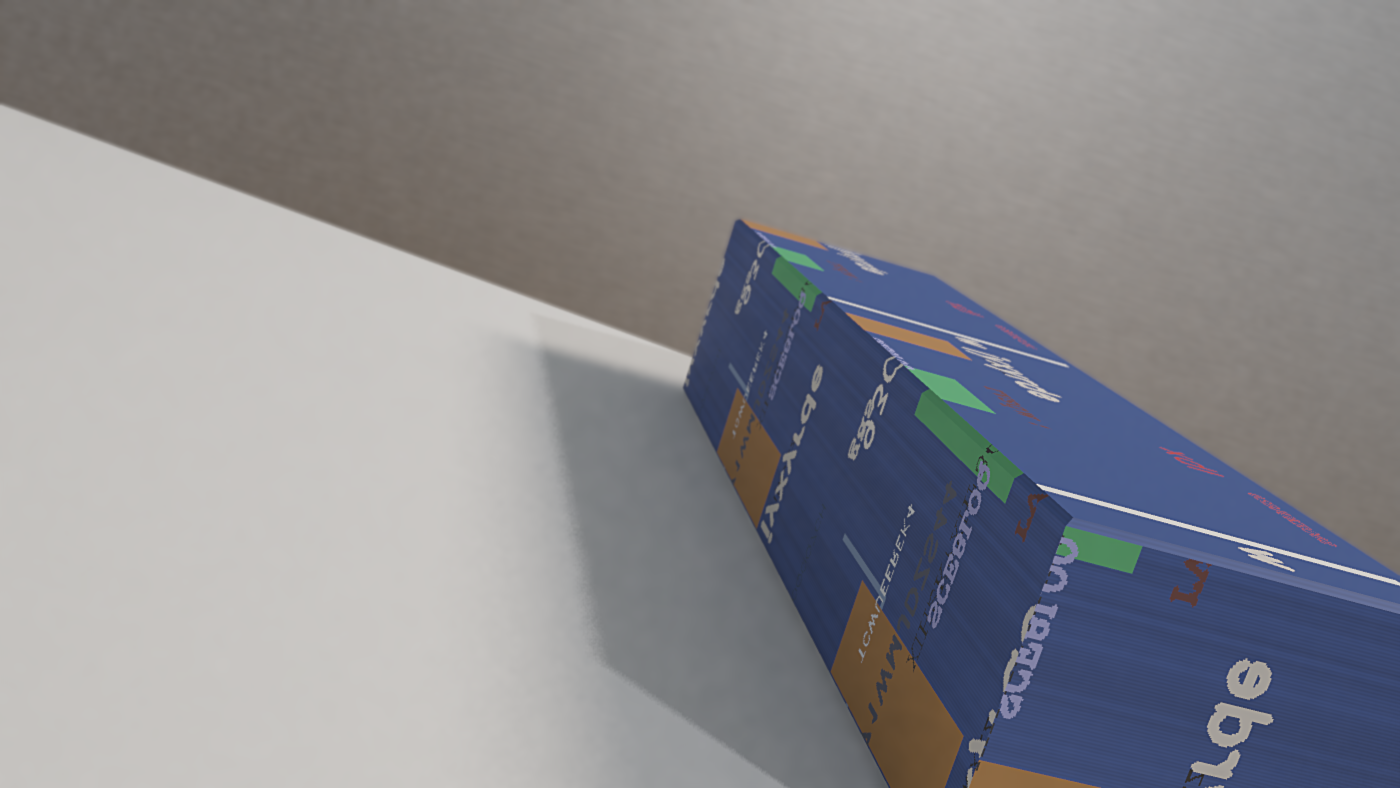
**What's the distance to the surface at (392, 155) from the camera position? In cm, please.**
287.0 centimeters

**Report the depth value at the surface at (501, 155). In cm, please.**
288.1 centimeters

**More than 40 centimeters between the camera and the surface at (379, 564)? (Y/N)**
N

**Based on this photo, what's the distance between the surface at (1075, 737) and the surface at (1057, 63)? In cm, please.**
288.2 centimeters

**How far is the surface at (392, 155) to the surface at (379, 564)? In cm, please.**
276.1 centimeters

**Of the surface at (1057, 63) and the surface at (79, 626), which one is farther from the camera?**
The surface at (1057, 63)

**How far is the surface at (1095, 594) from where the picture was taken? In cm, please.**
15.2 centimeters

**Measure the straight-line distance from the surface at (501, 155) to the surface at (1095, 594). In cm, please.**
279.4 centimeters

